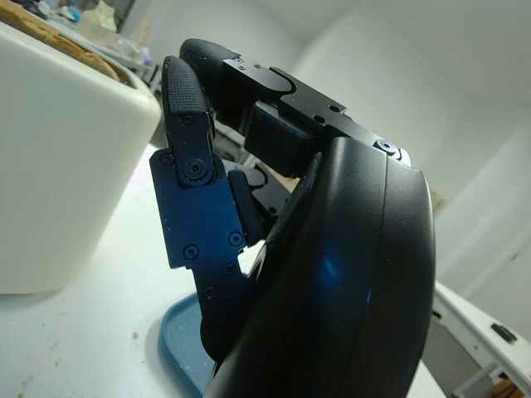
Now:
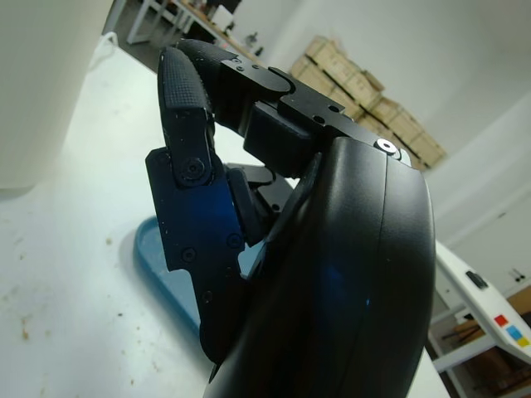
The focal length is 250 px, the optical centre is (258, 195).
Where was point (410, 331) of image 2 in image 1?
on the gripper
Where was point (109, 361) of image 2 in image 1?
out of view
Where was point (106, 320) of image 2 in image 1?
out of view
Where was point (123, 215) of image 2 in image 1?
[147, 304]
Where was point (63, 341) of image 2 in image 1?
out of view
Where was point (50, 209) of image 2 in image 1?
[81, 306]
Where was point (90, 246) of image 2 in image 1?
[118, 344]
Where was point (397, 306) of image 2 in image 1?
on the gripper
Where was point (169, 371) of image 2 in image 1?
out of view
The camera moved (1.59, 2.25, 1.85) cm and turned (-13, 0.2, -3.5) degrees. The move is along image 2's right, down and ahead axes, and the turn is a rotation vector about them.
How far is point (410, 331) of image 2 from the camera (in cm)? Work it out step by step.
Same point in image 1: it moves with the camera, so can't triangulate
Depth by eye ≈ 5.2 cm
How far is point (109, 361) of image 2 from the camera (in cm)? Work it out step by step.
Same point in image 1: out of view, so can't triangulate
Depth by eye ≈ 15.0 cm
